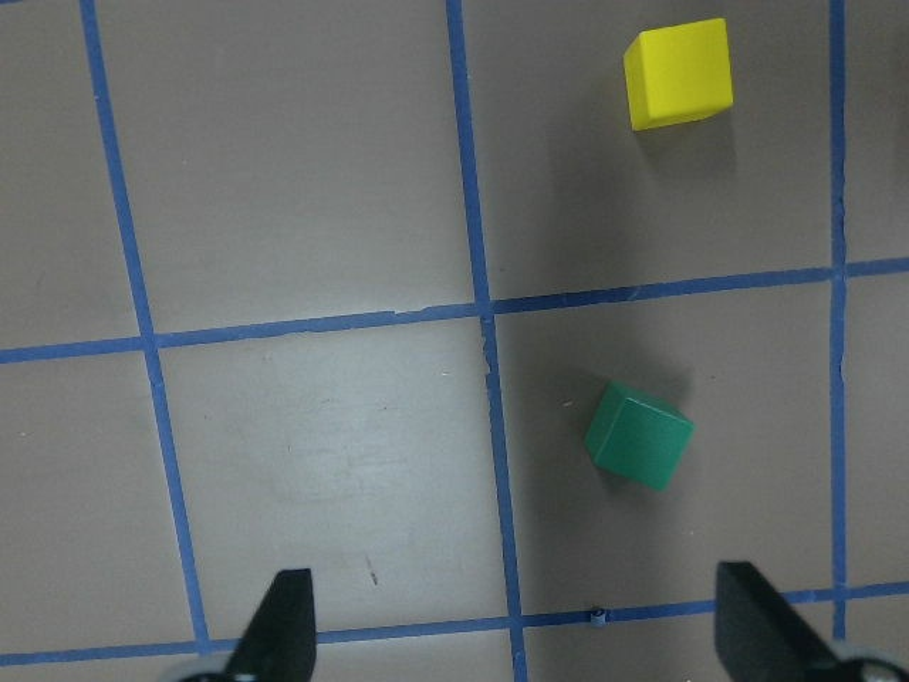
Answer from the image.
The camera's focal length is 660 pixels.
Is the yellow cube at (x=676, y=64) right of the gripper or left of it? Right.
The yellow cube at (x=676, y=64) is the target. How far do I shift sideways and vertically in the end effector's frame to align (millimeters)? 112 millimeters right and 193 millimeters up.
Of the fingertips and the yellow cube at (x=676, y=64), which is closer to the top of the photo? The yellow cube at (x=676, y=64).
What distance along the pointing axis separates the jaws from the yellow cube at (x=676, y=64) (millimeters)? 245 millimeters.
